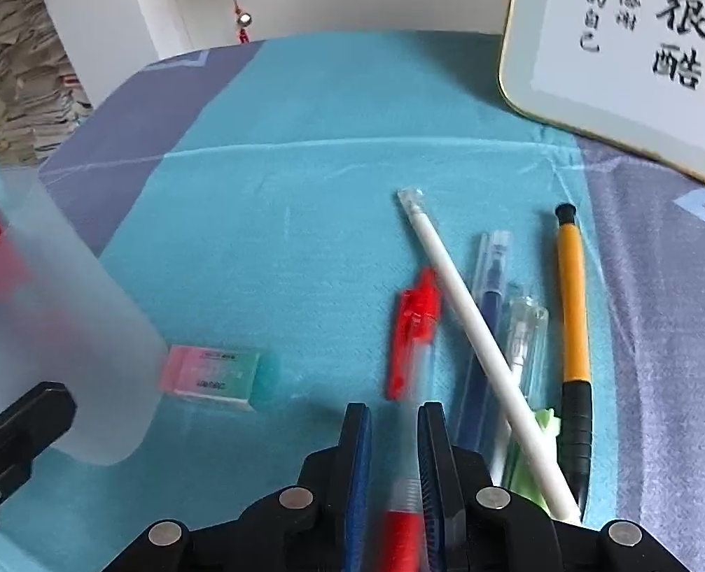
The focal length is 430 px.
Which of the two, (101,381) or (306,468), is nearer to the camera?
(306,468)

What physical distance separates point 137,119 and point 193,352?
260 millimetres

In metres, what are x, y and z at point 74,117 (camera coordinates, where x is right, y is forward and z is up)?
(-0.707, 0.860, 0.425)

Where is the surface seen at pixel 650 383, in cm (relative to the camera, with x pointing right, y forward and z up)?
(10.5, 12.4, -3.4)

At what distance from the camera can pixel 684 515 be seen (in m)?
0.094

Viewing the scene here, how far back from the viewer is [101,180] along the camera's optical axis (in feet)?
0.866

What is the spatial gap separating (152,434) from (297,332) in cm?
7.1

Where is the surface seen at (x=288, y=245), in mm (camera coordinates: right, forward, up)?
(-29, 191, 18)

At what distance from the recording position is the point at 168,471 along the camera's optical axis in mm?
137

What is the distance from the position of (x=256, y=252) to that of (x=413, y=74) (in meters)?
0.174

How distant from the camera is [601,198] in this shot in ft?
0.579

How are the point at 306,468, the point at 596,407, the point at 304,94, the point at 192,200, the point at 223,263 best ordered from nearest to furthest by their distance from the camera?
the point at 306,468, the point at 596,407, the point at 223,263, the point at 192,200, the point at 304,94

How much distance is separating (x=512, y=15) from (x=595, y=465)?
22.8 centimetres

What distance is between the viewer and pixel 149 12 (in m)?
0.516

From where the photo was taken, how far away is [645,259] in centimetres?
15.3

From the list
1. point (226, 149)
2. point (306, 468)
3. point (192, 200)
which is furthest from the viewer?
point (226, 149)

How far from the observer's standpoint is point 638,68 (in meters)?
0.169

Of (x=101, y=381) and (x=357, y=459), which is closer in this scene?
(x=357, y=459)

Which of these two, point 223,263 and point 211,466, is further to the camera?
point 223,263

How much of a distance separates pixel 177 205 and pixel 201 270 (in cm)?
5.8

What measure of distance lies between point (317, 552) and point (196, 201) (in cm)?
19.8

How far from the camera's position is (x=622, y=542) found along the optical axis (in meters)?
0.056

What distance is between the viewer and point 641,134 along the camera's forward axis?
0.603 ft
